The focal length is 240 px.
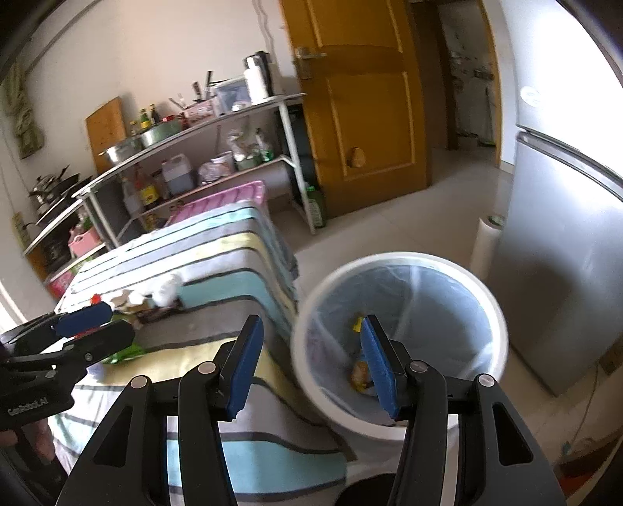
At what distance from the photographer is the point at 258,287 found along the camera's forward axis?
28.6 cm

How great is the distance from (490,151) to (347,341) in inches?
123.73

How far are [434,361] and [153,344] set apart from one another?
15.32 inches

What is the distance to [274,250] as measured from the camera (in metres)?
0.500

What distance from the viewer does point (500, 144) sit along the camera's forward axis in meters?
1.535

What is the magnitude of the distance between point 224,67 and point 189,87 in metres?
0.245

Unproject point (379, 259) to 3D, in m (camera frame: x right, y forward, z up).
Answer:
(0.095, 0.321, 0.004)

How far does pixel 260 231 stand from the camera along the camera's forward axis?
410 mm

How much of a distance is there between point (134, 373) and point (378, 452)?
280 millimetres

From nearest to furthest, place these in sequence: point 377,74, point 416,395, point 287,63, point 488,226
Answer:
point 416,395, point 488,226, point 377,74, point 287,63

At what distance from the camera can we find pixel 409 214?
1.270 m

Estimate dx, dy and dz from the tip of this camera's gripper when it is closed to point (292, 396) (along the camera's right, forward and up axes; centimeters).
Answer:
(-1.9, 8.6, -9.9)

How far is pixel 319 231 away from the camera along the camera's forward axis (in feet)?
4.260

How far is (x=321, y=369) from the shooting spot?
0.266 metres

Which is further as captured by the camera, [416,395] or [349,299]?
[349,299]

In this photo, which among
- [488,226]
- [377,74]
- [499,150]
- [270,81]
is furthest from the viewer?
[499,150]

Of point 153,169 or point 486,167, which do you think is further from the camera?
point 486,167

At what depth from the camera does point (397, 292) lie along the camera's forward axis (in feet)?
1.115

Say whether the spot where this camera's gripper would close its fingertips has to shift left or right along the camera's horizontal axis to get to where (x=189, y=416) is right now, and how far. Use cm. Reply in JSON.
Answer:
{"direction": "left", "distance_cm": 3.6}

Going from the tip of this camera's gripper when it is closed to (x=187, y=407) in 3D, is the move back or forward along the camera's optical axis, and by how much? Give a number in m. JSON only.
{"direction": "back", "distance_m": 0.075}

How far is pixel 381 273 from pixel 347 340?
11.9 centimetres

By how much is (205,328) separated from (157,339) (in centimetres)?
6.9

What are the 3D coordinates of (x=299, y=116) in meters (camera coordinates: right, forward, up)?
(-0.054, 1.078, 0.751)

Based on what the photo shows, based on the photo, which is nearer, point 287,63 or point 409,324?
point 409,324

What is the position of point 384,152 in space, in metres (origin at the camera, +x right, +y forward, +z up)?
(0.426, 1.237, 0.630)

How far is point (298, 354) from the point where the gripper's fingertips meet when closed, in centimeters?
12.2

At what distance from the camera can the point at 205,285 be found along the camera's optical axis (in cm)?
29.0
